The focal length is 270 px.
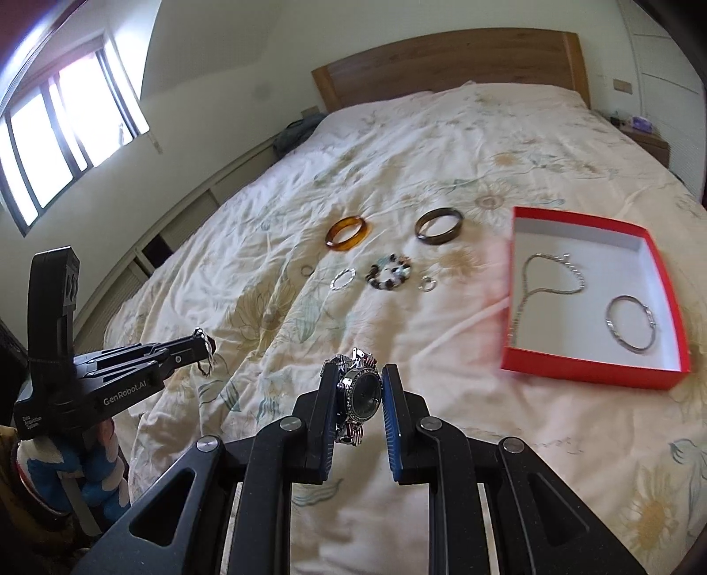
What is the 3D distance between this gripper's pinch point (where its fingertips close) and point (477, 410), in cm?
13.0

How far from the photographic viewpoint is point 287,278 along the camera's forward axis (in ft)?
1.358

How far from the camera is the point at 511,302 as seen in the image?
0.812 feet

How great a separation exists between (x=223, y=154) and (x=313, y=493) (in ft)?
6.390

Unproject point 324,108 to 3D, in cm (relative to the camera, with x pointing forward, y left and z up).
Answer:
(173.3, 28.0, 150.8)

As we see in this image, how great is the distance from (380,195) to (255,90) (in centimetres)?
195.5

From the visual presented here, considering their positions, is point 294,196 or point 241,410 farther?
point 294,196

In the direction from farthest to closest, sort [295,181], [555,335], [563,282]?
[295,181] → [563,282] → [555,335]

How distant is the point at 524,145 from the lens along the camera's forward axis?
1.690ft

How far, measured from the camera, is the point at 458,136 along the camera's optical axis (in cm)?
66.4

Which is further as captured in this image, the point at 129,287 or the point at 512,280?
the point at 129,287

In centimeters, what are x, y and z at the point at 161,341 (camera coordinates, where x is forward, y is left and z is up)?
(42.1, 38.3, -7.6)

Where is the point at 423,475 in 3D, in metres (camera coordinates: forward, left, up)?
(0.062, -0.017, -0.047)

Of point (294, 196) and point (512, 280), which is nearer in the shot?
point (512, 280)

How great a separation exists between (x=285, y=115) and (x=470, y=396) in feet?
8.003

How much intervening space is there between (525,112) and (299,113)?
5.765 feet

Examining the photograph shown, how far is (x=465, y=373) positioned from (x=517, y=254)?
16.7cm

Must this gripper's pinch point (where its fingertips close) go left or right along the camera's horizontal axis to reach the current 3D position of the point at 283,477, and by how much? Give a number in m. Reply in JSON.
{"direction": "left", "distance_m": 0.019}

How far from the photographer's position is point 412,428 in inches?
2.99

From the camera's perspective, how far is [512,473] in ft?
0.163

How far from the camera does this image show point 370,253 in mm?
397

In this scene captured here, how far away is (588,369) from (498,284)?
0.149 metres

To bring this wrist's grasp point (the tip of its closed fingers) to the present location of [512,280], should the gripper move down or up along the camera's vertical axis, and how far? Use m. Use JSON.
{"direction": "up", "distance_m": 0.060}

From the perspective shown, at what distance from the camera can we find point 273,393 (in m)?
0.279

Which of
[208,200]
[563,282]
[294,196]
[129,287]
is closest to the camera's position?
[563,282]

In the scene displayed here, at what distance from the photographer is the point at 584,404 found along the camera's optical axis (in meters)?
0.157

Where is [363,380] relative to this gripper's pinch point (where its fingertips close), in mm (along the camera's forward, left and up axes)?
(-17, 0, 3)
